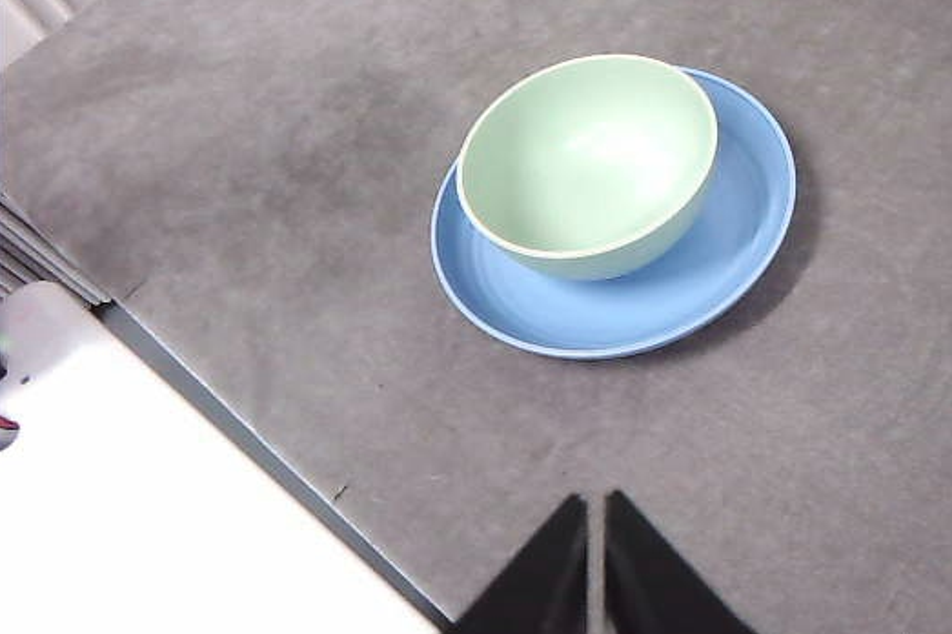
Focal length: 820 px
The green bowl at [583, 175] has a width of 130 mm.
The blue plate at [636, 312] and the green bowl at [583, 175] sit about 95 mm from each other.
